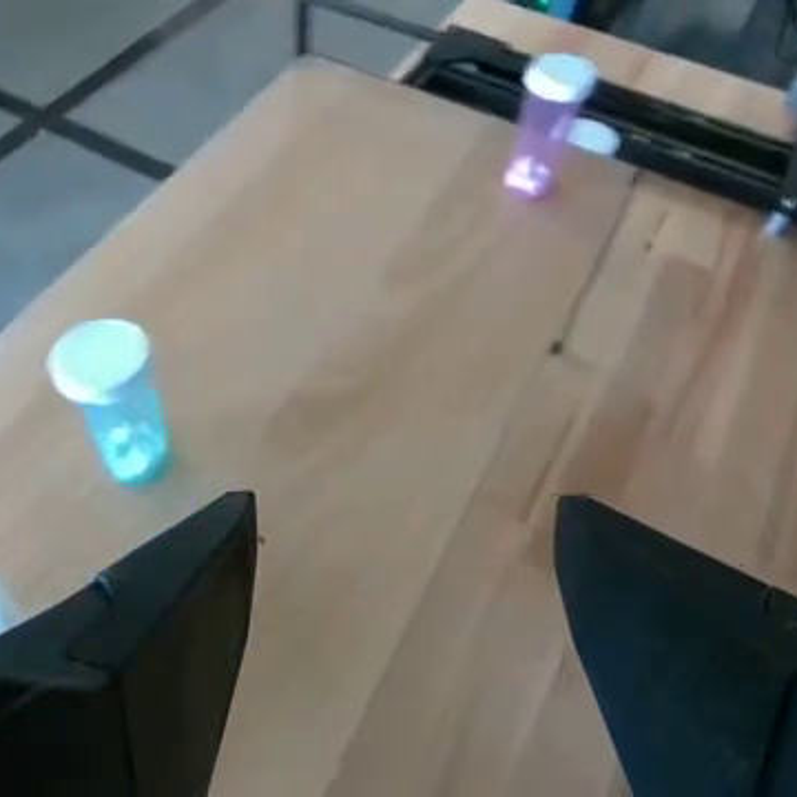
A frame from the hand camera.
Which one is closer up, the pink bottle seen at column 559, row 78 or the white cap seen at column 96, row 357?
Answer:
The white cap is closer.
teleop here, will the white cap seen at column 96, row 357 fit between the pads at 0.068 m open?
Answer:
yep
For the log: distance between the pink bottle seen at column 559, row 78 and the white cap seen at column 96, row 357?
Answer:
About 22.8 cm, straight-line.
